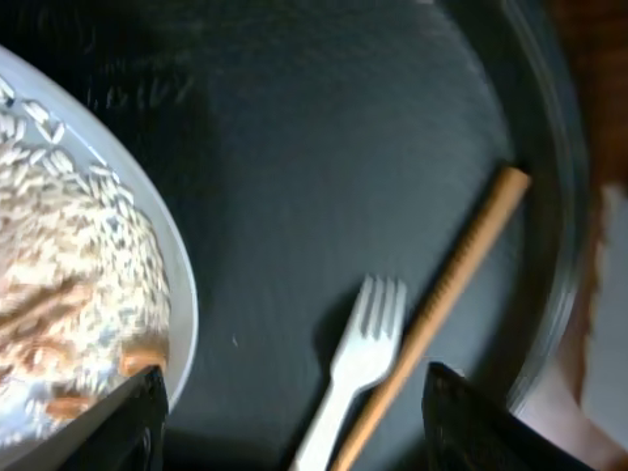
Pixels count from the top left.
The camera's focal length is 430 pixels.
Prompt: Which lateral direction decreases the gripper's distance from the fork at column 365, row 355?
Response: right

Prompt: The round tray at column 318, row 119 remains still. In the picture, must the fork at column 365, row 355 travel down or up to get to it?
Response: up

